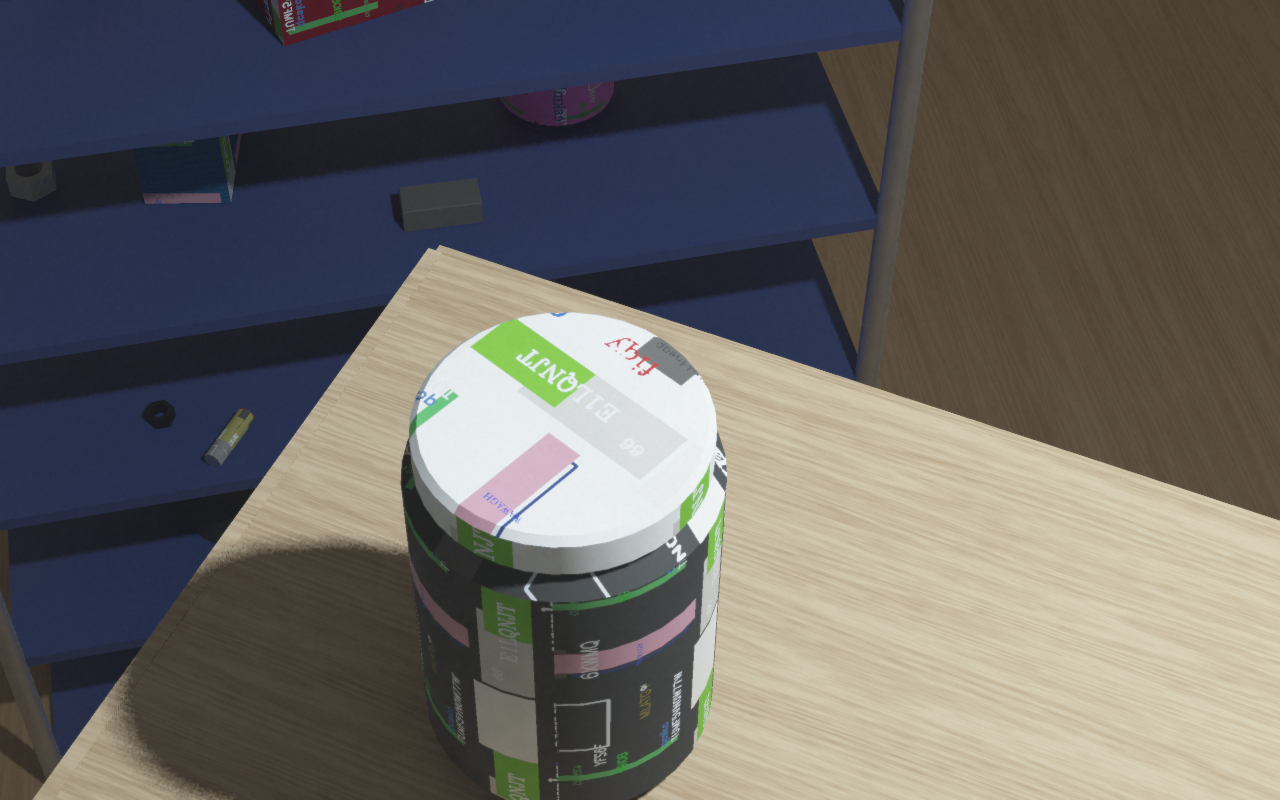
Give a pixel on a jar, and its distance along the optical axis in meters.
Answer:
(565, 555), 0.513 meters

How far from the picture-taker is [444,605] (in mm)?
546

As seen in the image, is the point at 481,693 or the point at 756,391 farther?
the point at 756,391

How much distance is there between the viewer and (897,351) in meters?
2.14

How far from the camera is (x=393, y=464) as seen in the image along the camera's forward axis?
68.8cm

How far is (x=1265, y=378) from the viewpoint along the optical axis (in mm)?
2125

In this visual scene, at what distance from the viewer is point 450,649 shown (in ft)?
1.84

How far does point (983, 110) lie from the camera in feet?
7.83

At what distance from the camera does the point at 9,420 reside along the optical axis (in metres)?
1.60

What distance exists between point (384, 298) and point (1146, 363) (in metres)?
0.96

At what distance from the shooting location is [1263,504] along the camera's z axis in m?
2.02

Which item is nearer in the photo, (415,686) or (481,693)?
(481,693)

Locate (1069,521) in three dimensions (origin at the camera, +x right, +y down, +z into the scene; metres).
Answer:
(0.137, 0.039, 0.676)

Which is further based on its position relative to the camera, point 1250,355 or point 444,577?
point 1250,355

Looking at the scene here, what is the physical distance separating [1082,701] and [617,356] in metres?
0.19

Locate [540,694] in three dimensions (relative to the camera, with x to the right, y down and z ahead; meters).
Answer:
(-0.026, 0.077, 0.554)

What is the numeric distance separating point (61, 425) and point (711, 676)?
1098 mm

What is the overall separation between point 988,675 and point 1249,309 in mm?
1646
